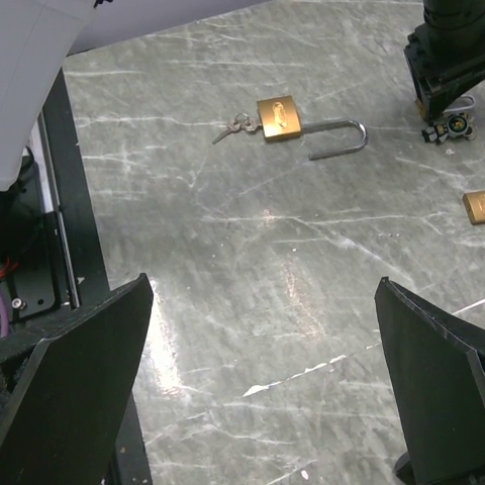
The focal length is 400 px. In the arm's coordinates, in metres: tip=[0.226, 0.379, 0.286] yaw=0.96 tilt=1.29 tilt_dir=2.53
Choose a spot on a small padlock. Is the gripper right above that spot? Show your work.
Small padlock: pixel (483, 209)
Spot straight below the gripper: (276, 367)
Gap right in the picture ≈ 0.234 m
Gap up in the picture ≈ 0.169 m
Picture right, in the arm's axes = (cos(yaw), sin(yaw)) = (cos(0.96), sin(0.96)) = (0.574, 0.819)
Picture up, in the arm's axes = (-sin(yaw), cos(yaw)) = (-0.819, 0.574)
Move = gap right · picture right + gap up · picture up = 0.234 · (0.574, 0.819) + 0.169 · (-0.819, 0.574) = (-0.004, 0.289) m
Target = tip + move = (0.226, 0.379) + (-0.004, 0.289) = (0.222, 0.668) m
Distance to move = √((-0.004)² + 0.289²) = 0.289 m
Lined up (within 0.02 m)? 0.289 ≥ 0.02, so no
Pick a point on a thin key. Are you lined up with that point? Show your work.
Thin key: pixel (233, 126)
Spot straight below the gripper: (276, 367)
Gap right in the picture ≈ -0.054 m
Gap up in the picture ≈ 0.290 m
Picture right, in the arm's axes = (cos(yaw), sin(yaw)) = (cos(0.96), sin(0.96)) = (0.574, 0.819)
Picture up, in the arm's axes = (-sin(yaw), cos(yaw)) = (-0.819, 0.574)
Move = gap right · picture right + gap up · picture up = -0.054 · (0.574, 0.819) + 0.290 · (-0.819, 0.574) = (-0.269, 0.122) m
Target = tip + move = (0.226, 0.379) + (-0.269, 0.122) = (-0.043, 0.501) m
Distance to move = √((-0.269)² + 0.122²) = 0.295 m
Lined up (within 0.02 m)? 0.295 ≥ 0.02, so no
